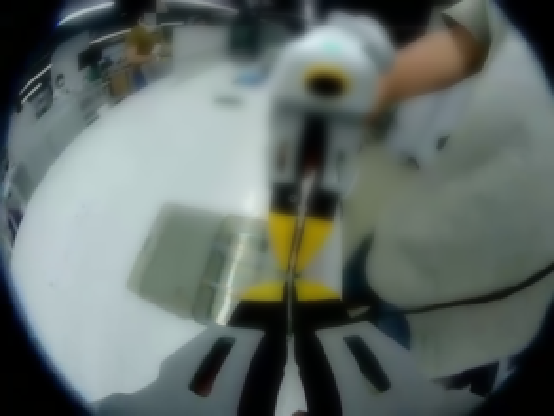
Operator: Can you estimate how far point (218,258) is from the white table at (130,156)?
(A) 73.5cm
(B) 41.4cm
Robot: (B)
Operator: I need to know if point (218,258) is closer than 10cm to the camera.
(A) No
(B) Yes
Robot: (A)
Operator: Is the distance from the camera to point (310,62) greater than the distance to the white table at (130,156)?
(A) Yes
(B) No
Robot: (B)
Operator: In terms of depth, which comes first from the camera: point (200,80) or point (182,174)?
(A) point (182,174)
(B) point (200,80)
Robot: (A)
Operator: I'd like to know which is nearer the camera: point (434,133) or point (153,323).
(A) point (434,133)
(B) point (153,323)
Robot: (B)
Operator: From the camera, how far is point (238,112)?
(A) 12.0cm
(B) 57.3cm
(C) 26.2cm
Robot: (B)
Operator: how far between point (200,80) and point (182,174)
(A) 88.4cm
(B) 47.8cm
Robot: (A)
